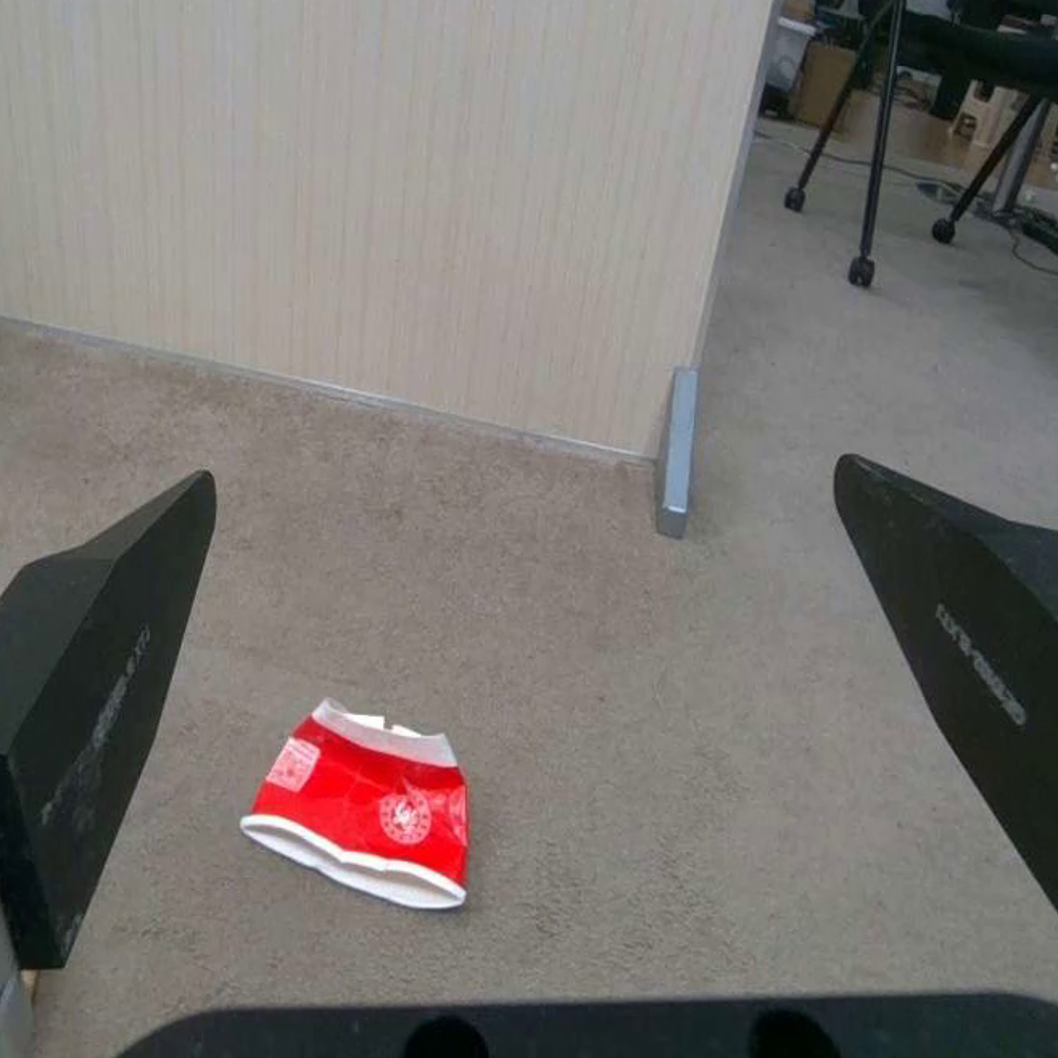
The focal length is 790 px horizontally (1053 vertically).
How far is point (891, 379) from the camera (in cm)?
140.5
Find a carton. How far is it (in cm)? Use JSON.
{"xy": [366, 805], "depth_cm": 58.5}
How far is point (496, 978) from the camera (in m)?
0.527
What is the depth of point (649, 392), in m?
1.017
